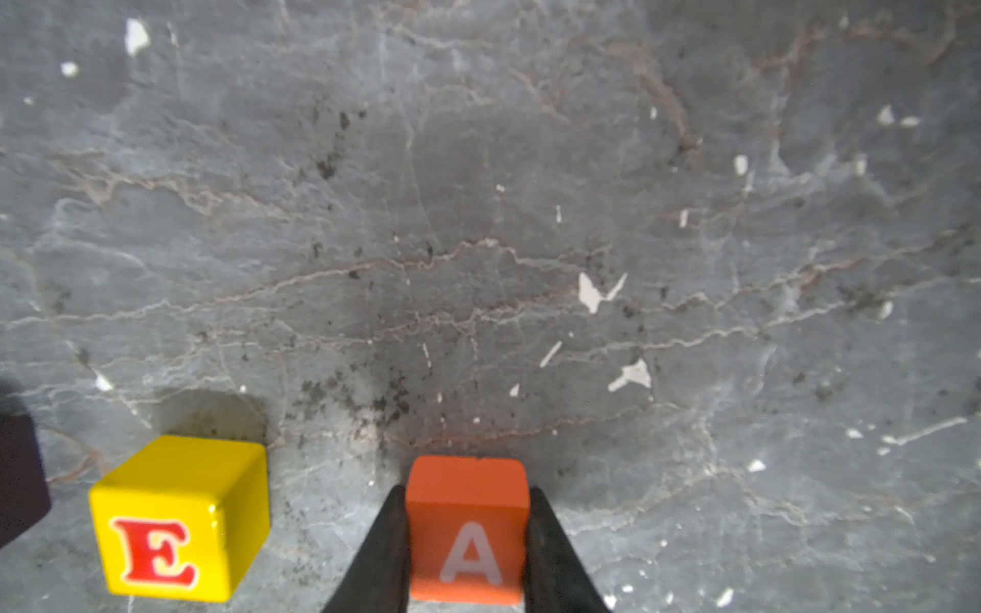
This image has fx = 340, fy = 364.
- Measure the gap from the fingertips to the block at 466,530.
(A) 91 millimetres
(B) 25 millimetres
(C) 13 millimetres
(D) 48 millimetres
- C
